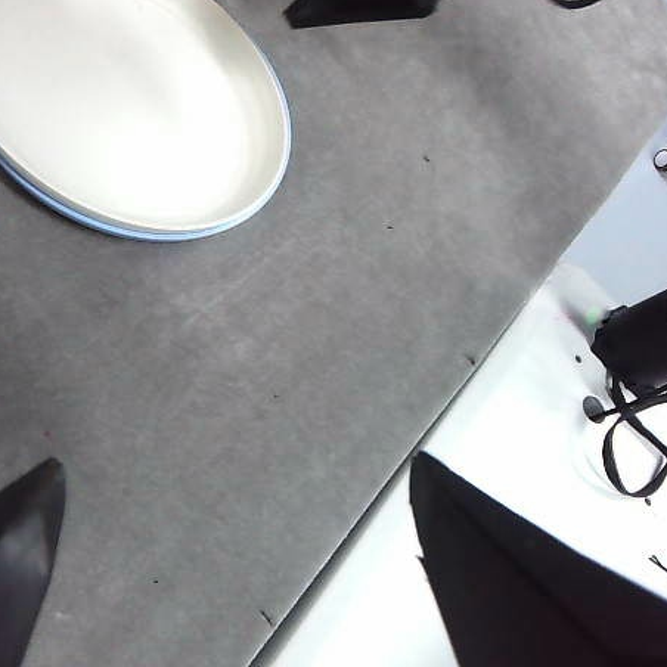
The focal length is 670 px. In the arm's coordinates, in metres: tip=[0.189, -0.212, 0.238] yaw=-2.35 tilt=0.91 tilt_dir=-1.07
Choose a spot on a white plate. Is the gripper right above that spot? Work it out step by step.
White plate: pixel (105, 75)
Spot straight below the gripper: (77, 598)
Offset right in the picture ≈ -0.020 m, ignoring height (the point only appears right of the landing spot because of the viewpoint)
Offset up in the picture ≈ 0.299 m
Picture right, in the arm's axes = (cos(yaw), sin(yaw)) = (cos(-2.35), sin(-2.35)) = (-0.703, -0.711)
Picture up, in the arm's axes = (-sin(yaw), cos(yaw)) = (0.711, -0.703)
Move = offset right · picture right + offset up · picture up = -0.020 · (-0.703, -0.711) + 0.299 · (0.711, -0.703) = (0.227, -0.196) m
Target = tip + move = (0.189, -0.212) + (0.227, -0.196) = (0.416, -0.408) m
Distance to move = √(0.227² + (-0.196)²) = 0.300 m
Lined up (within 0.02 m)? 0.300 ≥ 0.02, so no
